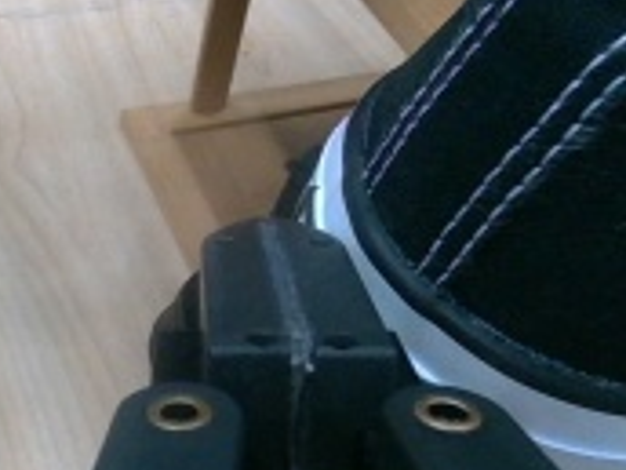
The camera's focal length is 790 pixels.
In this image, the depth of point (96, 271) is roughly 34.9 centimetres.
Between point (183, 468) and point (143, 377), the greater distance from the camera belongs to point (143, 377).
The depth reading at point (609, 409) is 10.3 centimetres.
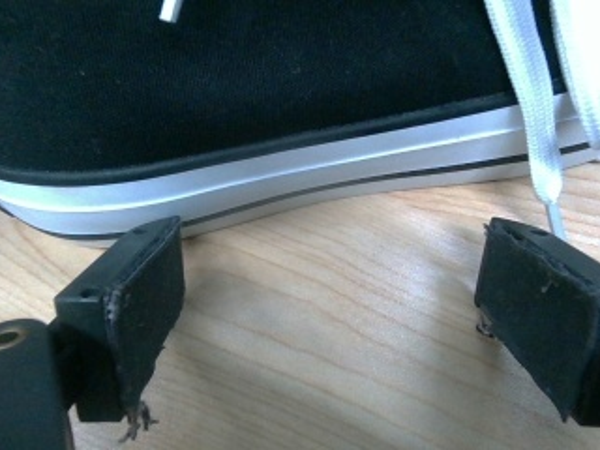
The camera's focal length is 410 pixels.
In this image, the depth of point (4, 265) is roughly 10.8 centimetres.
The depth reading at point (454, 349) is 10.0 centimetres.
